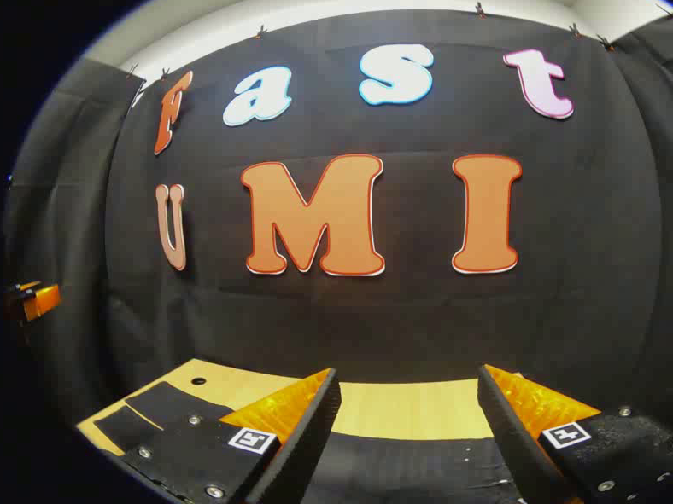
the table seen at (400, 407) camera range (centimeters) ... 57.2
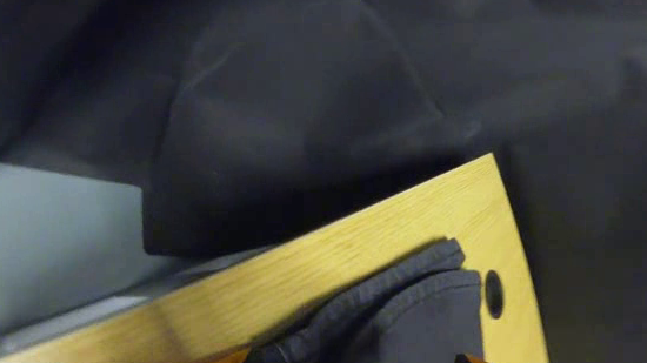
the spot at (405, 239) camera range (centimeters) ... 25.6
